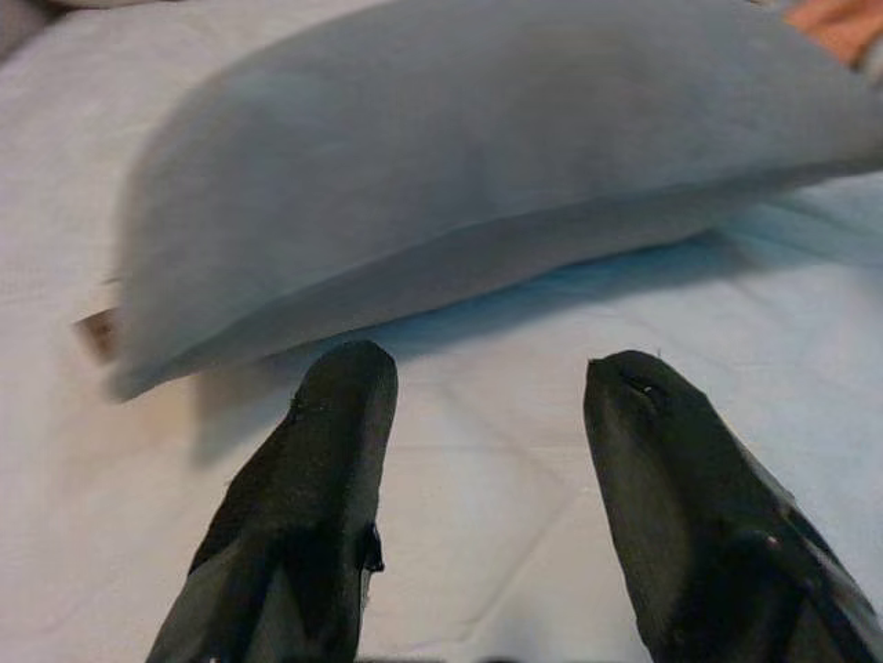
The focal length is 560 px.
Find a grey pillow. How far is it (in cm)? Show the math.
Position in the image: (469, 181)
Edge pixels: (117, 241), (808, 41)
Apparent size = sqrt((808 - 117)**2 + (241 - 41)**2) = 719 px
Actual size ~ 37.2 cm
Distance = focal length * actual size / apparent size = 560 * 37.2 / 719 = 29.0 cm
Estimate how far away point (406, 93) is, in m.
0.261
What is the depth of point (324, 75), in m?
0.262
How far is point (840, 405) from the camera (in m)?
0.295
